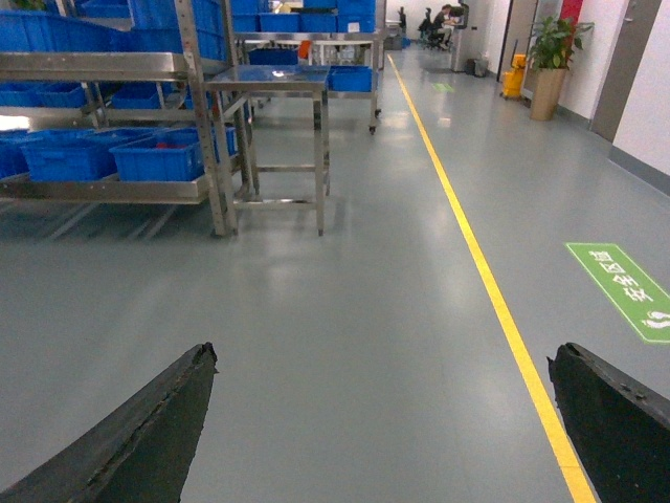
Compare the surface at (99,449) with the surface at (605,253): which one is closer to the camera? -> The surface at (99,449), I think.
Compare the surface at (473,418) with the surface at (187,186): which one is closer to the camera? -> The surface at (473,418), I think.
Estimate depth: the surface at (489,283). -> Somewhere near 1.87 m.
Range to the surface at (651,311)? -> 1.70 m or so.
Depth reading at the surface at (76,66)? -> I'd estimate 1.68 m.
